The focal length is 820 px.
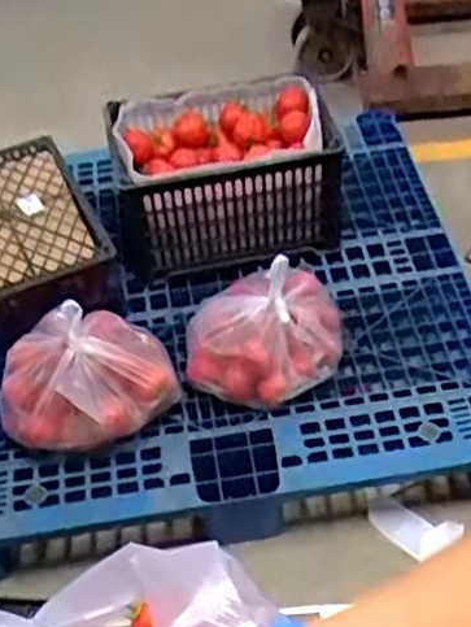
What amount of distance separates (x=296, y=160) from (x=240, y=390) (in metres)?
0.478

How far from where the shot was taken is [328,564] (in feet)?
4.904

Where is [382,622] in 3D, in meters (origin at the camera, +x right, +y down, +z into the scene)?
(0.060, 0.126, 0.320)

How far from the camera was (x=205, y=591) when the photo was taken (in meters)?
0.525

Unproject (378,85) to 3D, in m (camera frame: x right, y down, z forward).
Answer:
(0.394, -0.617, 2.354)

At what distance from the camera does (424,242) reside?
6.041 feet

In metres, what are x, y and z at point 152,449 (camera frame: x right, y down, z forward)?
(-0.154, 0.253, 1.507)

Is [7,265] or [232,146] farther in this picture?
[232,146]

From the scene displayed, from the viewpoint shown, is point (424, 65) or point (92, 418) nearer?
point (92, 418)

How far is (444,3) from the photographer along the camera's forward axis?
8.652 feet

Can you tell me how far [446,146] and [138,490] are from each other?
1435 millimetres

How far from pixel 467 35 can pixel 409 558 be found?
1579 millimetres

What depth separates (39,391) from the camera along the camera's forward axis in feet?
4.810

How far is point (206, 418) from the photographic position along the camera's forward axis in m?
1.555

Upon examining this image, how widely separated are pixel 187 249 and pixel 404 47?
37.03 inches

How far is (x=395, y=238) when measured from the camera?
6.101ft

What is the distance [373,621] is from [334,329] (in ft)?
4.276

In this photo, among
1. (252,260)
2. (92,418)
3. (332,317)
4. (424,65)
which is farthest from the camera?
(424,65)

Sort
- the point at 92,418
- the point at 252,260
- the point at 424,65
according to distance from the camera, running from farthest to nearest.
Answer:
1. the point at 424,65
2. the point at 252,260
3. the point at 92,418

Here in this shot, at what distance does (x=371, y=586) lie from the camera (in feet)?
4.836

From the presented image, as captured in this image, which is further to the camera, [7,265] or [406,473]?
[7,265]

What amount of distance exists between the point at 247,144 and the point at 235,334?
49.7cm

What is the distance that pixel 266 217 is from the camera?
5.830ft
